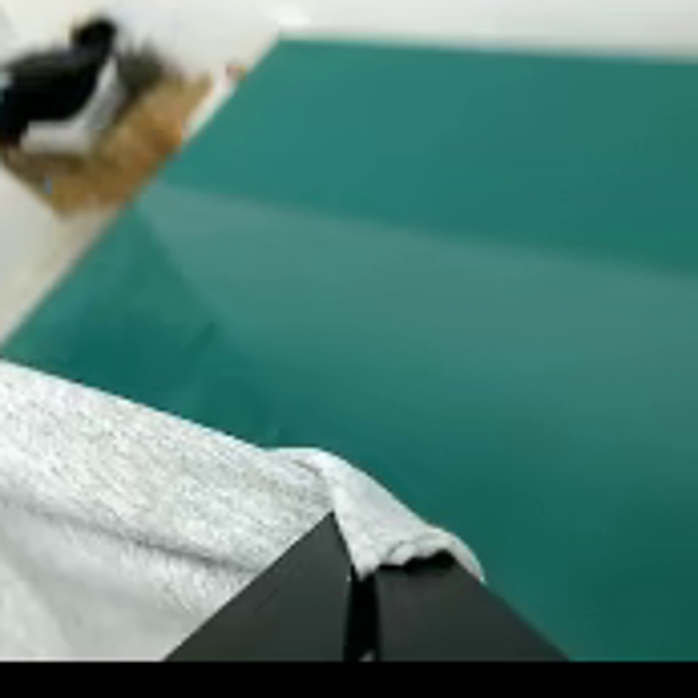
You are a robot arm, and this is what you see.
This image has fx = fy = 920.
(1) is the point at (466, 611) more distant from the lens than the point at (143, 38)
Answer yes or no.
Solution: no
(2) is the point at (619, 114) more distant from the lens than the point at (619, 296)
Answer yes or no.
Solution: yes
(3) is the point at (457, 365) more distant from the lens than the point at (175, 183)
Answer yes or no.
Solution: no
